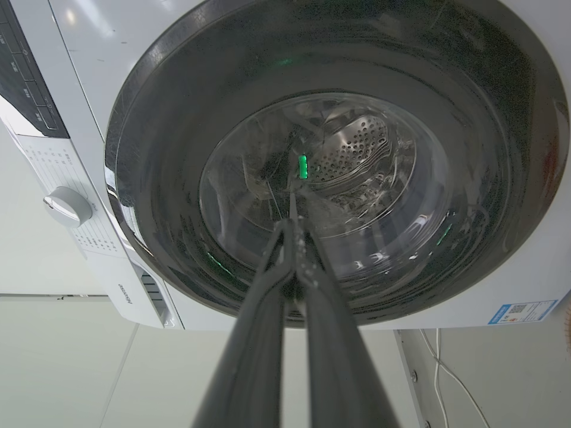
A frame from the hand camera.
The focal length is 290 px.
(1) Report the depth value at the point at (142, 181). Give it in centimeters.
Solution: 31
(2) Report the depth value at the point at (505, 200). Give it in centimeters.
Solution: 31
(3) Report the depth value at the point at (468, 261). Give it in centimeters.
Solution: 38
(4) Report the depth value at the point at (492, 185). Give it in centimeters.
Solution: 30
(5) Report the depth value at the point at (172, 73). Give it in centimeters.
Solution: 24
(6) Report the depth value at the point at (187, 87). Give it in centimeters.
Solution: 25
